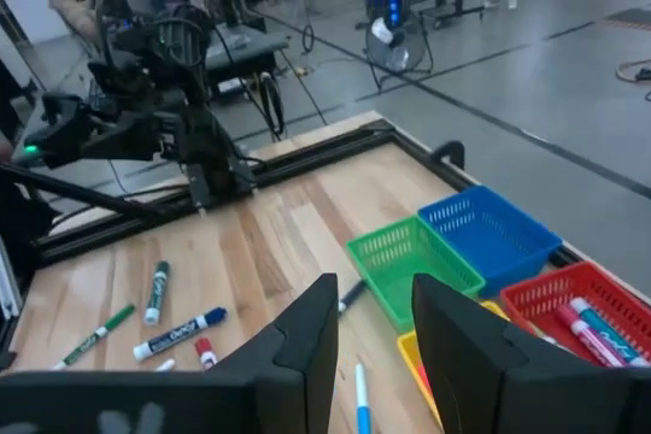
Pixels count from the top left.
**Question:** Tell me the sideways offset of the red-capped marker at (200,347) relative to the end effector.
**Answer:** Left by 18.0 cm

**Question:** By how much, and which way, is the yellow bin at (406,339) off to the side of the gripper?
**Answer:** Right by 5.9 cm

**Question:** Move the jaws to point at the blue marker at (629,355): how far each way?
**Answer:** Right by 27.7 cm / down by 20.3 cm

